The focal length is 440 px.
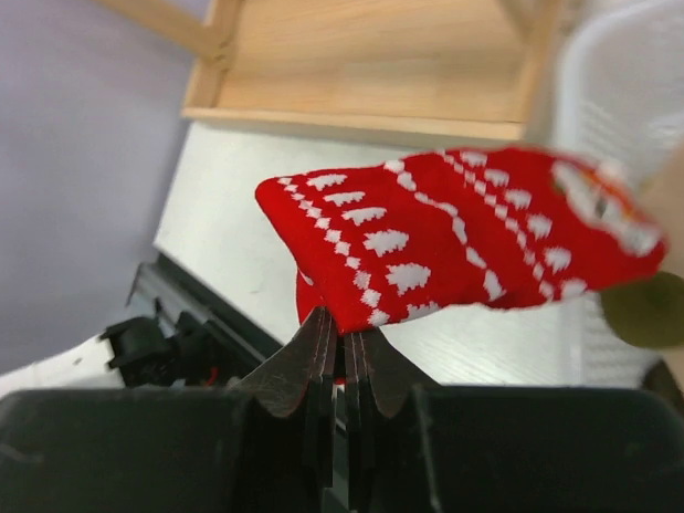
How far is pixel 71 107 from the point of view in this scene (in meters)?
0.67

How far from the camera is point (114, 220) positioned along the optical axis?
0.78 m

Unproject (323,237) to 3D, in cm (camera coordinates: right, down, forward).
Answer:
(-0.6, -0.6, 13.9)

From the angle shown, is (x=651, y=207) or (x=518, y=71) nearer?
(x=651, y=207)

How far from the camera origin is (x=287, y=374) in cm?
8.6

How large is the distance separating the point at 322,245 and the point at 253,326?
0.50 m

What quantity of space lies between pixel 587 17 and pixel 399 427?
0.46m

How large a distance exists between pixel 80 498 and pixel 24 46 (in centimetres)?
77.6

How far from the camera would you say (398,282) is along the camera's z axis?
0.13 meters

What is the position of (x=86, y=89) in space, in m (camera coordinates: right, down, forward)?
(-0.398, -0.261, 0.671)

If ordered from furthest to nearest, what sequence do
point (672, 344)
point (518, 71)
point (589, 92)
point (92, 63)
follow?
point (92, 63), point (518, 71), point (589, 92), point (672, 344)

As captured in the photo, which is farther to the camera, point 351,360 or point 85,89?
point 85,89

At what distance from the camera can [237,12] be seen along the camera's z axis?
2.380 feet

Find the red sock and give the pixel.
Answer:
[455, 252]

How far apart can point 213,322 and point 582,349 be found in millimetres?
539

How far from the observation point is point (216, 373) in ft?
2.11

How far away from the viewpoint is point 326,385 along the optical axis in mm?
88

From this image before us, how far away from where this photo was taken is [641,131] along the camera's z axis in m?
0.33
